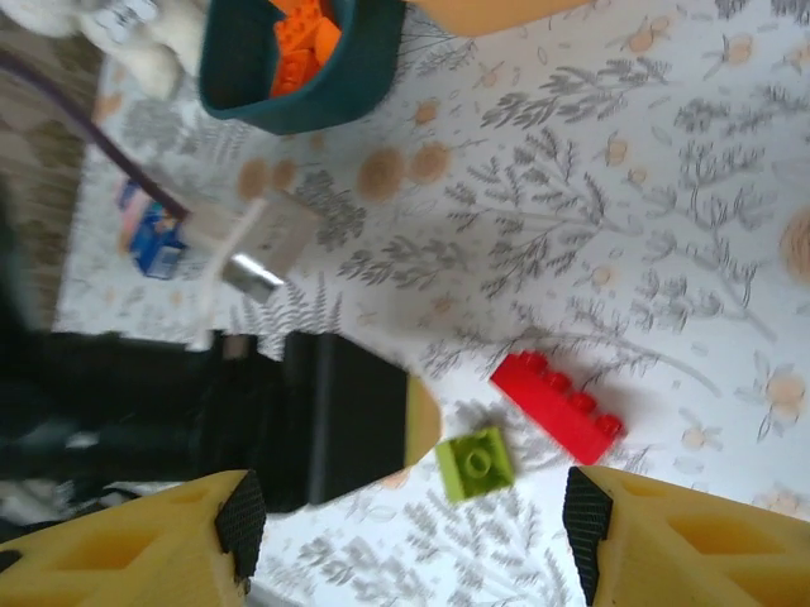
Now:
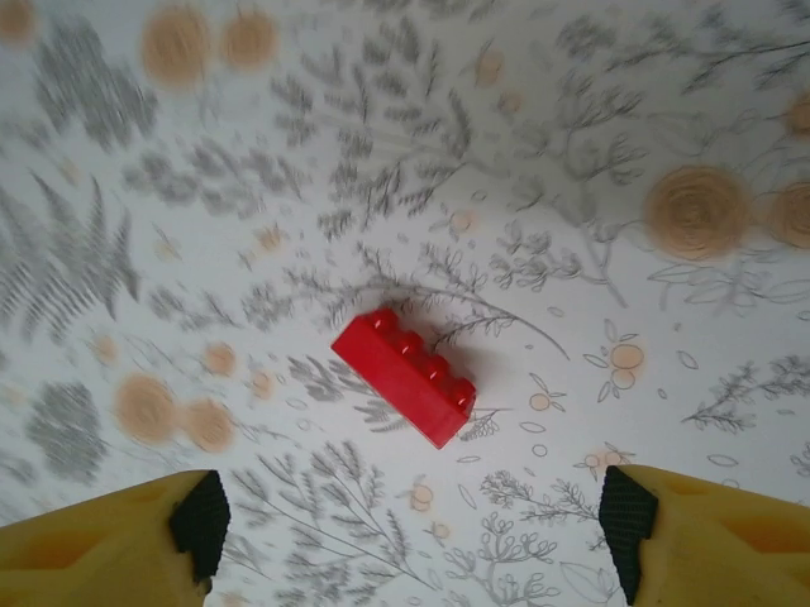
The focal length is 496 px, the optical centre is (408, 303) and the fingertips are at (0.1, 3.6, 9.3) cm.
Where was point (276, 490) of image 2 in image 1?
[441, 526]
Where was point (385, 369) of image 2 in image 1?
[535, 399]
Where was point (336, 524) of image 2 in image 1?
[496, 563]
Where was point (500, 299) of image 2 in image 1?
[643, 340]
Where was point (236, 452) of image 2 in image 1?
[408, 487]
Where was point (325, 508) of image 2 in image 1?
[486, 547]
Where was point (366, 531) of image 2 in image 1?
[525, 571]
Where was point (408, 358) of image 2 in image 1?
[555, 388]
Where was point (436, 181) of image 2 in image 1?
[577, 245]
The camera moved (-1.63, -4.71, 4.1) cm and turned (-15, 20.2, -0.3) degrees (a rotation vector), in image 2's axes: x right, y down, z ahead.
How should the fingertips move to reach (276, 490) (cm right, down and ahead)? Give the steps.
In image 1: (441, 526)
Lens distortion: small
Without the rotation = (441, 526) rotated by (15, -20.2, 0.3) degrees = (265, 387)
Shift in y = 387 − 490 = -103 px
Pixels from centre = 387 − 303 = 84 px
Depth = (focal length × move down − pixels from centre × move ahead) / shift = (496 × (-4.71) − 84 × 4.1) / (-103) = (-2336.16 − 344.4) / (-103) = -2680.56 / (-103) = 26.0 cm
Right of the camera = (x − centre x) × depth / focal length = (276 − 408) × 26.0 / 496 = -6.9 cm
Down from the camera = (y − centre y) × depth / focal length = (490 − 303) × 26.0 / 496 = 9.8 cm
From the fingertips = (right, down, depth) − fingertips = (-6.9, 9.8, 26.0) − (0.1, 3.6, 9.3) = (-7.0, 6.2, 16.7) cm
Would the fingertips close on that exact spot? no
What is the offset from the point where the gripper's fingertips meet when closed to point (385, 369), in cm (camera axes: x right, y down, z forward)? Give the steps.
In image 1: (535, 399)
Lens distortion: small
Without the rotation = (535, 399) rotated by (15, -20.2, 0.3) degrees = (356, 266)
Shift in y = 266 − 369 = -103 px
Pixels from centre = 266 − 303 = -37 px
Depth = (focal length × move down − pixels from centre × move ahead) / shift = (496 × (-4.71) − (-37) × 4.1) / (-103) = (-2336.16 − (-151.7)) / (-103) = -2184.46 / (-103) = 21.2 cm
Right of the camera = (x − centre x) × depth / focal length = (385 − 408) × 21.2 / 496 = -1.0 cm
Down from the camera = (y − centre y) × depth / focal length = (369 − 303) × 21.2 / 496 = 2.8 cm
From the fingertips = (right, down, depth) − fingertips = (-1.0, 2.8, 21.2) − (0.1, 3.6, 9.3) = (-1.1, -0.8, 11.9) cm
Would the fingertips close on that exact spot? no
